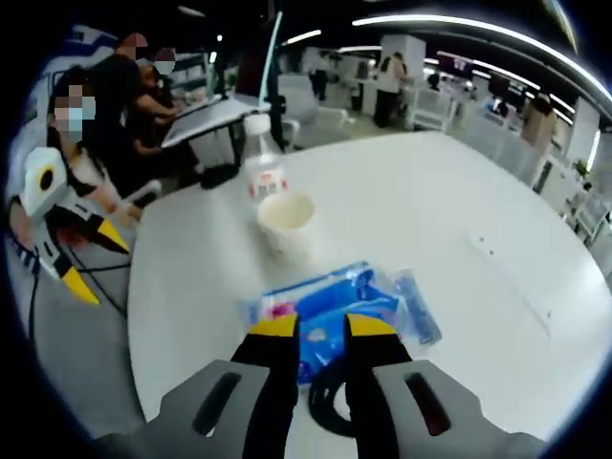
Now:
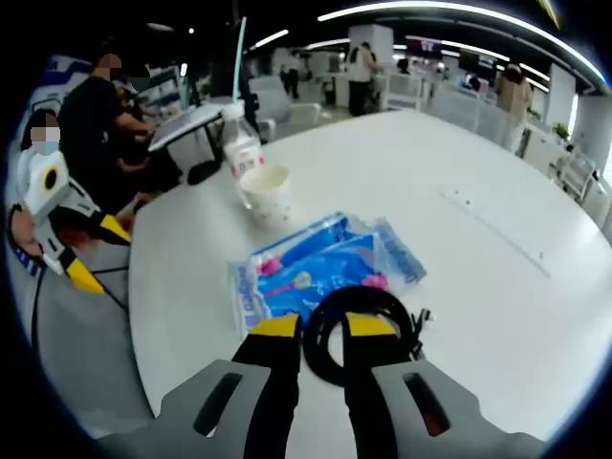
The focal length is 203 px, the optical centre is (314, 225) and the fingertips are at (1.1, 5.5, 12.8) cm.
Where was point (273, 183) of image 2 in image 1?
[295, 221]
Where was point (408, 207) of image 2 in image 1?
[433, 254]
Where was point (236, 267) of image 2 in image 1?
[247, 306]
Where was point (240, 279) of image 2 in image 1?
[250, 320]
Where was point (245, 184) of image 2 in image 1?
[264, 215]
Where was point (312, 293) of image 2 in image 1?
[326, 347]
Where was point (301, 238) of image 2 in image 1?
[321, 285]
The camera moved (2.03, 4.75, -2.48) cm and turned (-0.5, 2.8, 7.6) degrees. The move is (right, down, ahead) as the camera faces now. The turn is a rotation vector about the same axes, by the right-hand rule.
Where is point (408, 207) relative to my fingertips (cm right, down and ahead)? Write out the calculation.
Match in image 1: (433, 254)
Lens distortion: too large to triangulate
Depth by eye ≈ 30.5 cm
Right of the camera ≈ 15.3 cm
Down from the camera ≈ -2.8 cm
Offset = (right, down, depth) − fingertips = (15.3, -2.8, 30.5) − (1.1, 5.5, 12.8) = (14.2, -8.3, 17.7) cm
Between the fingers? no
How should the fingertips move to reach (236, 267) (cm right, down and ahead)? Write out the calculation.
Match in image 1: (247, 306)
Lens distortion: too large to triangulate
Depth by eye ≈ 22.3 cm
Right of the camera ≈ -9.2 cm
Down from the camera ≈ 5.0 cm
Offset = (right, down, depth) − fingertips = (-9.2, 5.0, 22.3) − (1.1, 5.5, 12.8) = (-10.3, -0.5, 9.5) cm
Between the fingers? no
